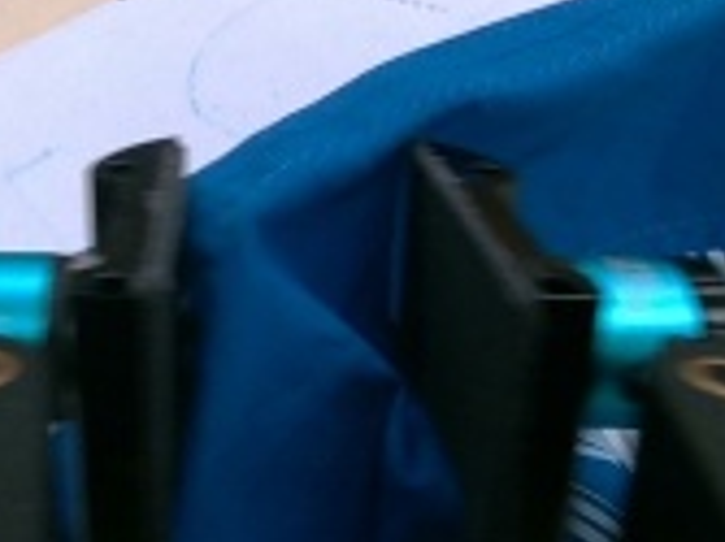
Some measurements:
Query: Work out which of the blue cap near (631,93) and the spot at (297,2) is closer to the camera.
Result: The blue cap near (631,93)
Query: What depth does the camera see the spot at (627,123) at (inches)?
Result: 4.5 inches
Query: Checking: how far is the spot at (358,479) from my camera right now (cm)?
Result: 9.2 centimetres
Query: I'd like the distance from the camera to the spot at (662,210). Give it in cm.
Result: 12.9 centimetres
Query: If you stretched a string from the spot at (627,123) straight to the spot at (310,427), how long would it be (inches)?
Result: 2.1 inches
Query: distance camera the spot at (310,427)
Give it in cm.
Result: 8.9 centimetres
